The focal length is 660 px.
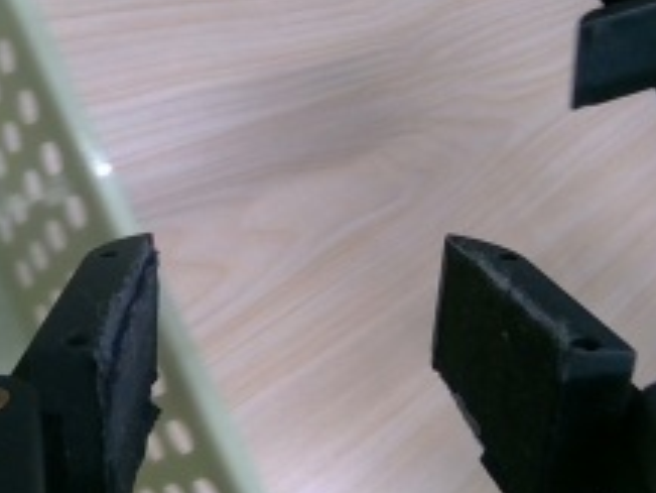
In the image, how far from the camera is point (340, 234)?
0.994 ft

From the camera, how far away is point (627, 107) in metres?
0.521

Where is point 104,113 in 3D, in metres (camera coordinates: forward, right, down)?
(0.251, -0.089, -0.053)

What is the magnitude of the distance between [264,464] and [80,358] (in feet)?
0.610

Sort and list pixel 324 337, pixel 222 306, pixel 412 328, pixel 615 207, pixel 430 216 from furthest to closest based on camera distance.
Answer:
1. pixel 615 207
2. pixel 430 216
3. pixel 412 328
4. pixel 324 337
5. pixel 222 306

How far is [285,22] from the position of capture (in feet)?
1.087

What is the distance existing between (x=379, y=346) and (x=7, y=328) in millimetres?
157

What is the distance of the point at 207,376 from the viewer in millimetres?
148

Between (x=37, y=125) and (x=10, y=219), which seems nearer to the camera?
(x=37, y=125)

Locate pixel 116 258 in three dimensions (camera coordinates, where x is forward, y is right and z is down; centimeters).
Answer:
(9.2, -3.1, 0.2)

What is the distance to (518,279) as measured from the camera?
0.087 meters

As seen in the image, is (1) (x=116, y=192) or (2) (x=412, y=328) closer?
(1) (x=116, y=192)

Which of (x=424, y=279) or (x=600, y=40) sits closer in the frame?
(x=600, y=40)

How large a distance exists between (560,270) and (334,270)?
6.50 inches

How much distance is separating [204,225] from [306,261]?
0.050 meters

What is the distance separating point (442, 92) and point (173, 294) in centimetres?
22.0

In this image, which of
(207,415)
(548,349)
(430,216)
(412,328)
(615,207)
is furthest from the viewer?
(615,207)

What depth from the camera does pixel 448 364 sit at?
10.0cm

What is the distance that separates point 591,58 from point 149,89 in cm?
16.9

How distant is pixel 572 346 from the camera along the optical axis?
0.073 metres

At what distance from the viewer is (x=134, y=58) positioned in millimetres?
269

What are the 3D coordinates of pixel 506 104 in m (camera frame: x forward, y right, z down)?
(0.426, 0.109, -0.089)

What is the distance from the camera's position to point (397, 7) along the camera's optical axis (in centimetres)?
39.3
